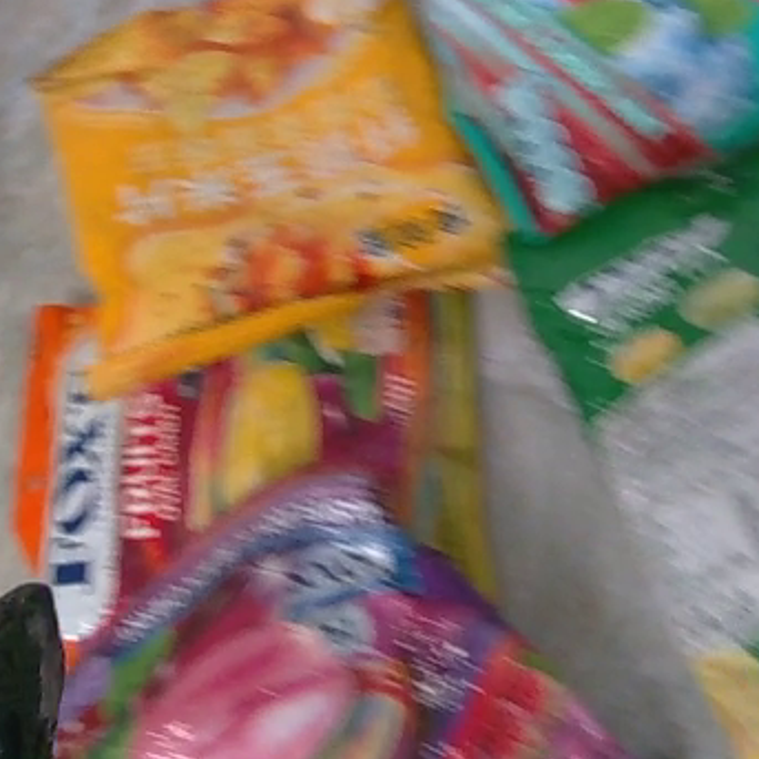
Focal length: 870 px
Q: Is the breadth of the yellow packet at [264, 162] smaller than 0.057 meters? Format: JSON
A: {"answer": false}
